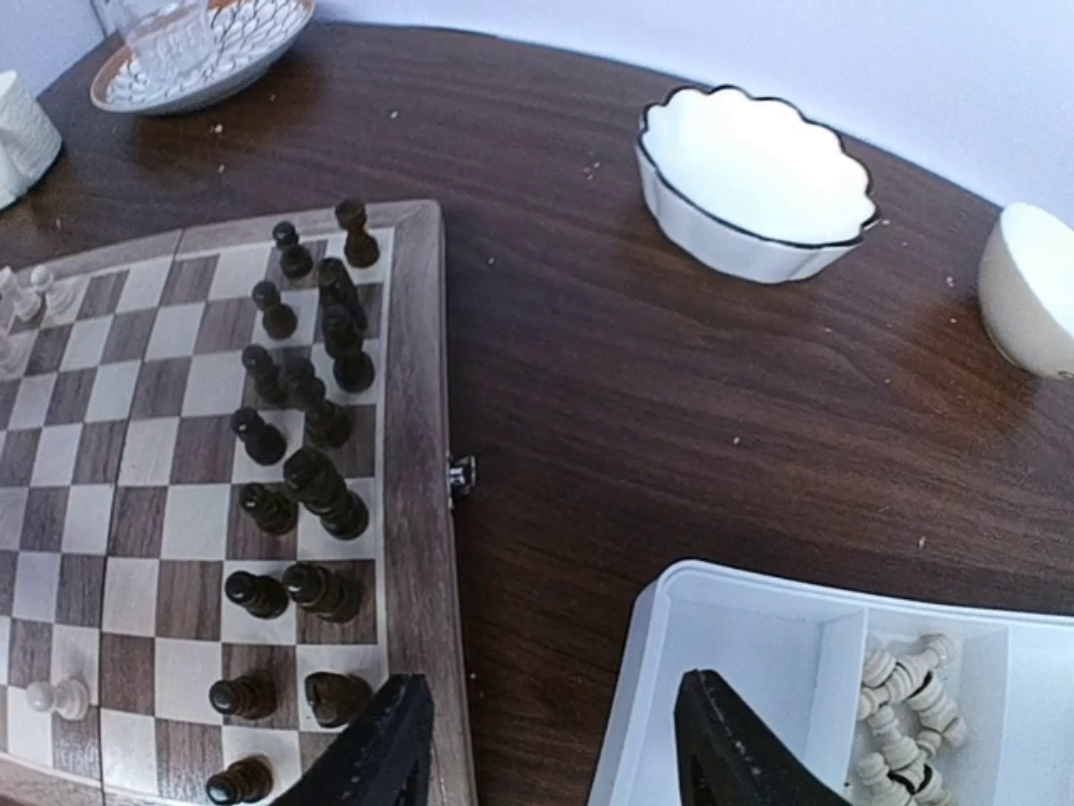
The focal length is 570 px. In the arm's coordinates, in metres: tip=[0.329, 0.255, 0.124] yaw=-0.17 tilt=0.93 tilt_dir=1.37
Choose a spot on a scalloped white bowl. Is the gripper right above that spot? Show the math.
Scalloped white bowl: at (750, 185)
Where the gripper would land: (544, 699)
Offset right in the picture ≈ 0.128 m
Offset up in the picture ≈ 0.270 m
Picture right, in the arm's axes = (cos(yaw), sin(yaw)) = (cos(-0.17), sin(-0.17)) = (0.986, -0.169)
Picture up, in the arm's axes = (-sin(yaw), cos(yaw)) = (0.169, 0.986)
Move = offset right × picture right + offset up × picture up = 0.128 × (0.986, -0.169) + 0.270 × (0.169, 0.986) = (0.172, 0.245) m
New position = tip + move = (0.329, 0.255) + (0.172, 0.245) = (0.501, 0.500) m
Distance to move = √(0.172² + 0.245²) = 0.299 m
Lined up (within 0.02 m)? 0.299 ≥ 0.02, so no
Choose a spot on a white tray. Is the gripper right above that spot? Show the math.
White tray: at (784, 642)
Where the gripper would land: (544, 699)
Offset right in the picture ≈ 0.096 m
Offset up in the picture ≈ 0.015 m
Picture right, in the arm's axes = (cos(yaw), sin(yaw)) = (cos(-0.17), sin(-0.17)) = (0.986, -0.169)
Picture up, in the arm's axes = (-sin(yaw), cos(yaw)) = (0.169, 0.986)
Move = offset right × picture right + offset up × picture up = 0.096 × (0.986, -0.169) + 0.015 × (0.169, 0.986) = (0.097, -0.001) m
New position = tip + move = (0.329, 0.255) + (0.097, -0.001) = (0.426, 0.254) m
Distance to move = √(0.097² + (-0.001)²) = 0.097 m
Lined up (within 0.02 m)? 0.097 ≥ 0.02, so no
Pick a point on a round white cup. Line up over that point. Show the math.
Round white cup: at (1012, 252)
Where the gripper would land: (544, 699)
Offset right in the picture ≈ 0.259 m
Offset up in the picture ≈ 0.186 m
Picture right, in the arm's axes = (cos(yaw), sin(yaw)) = (cos(-0.17), sin(-0.17)) = (0.986, -0.169)
Picture up, in the arm's axes = (-sin(yaw), cos(yaw)) = (0.169, 0.986)
Move = offset right × picture right + offset up × picture up = 0.259 × (0.986, -0.169) + 0.186 × (0.169, 0.986) = (0.287, 0.140) m
New position = tip + move = (0.329, 0.255) + (0.287, 0.140) = (0.616, 0.395) m
Distance to move = √(0.287² + 0.140²) = 0.319 m
Already lined up (within 0.02 m)? 0.319 ≥ 0.02, so no
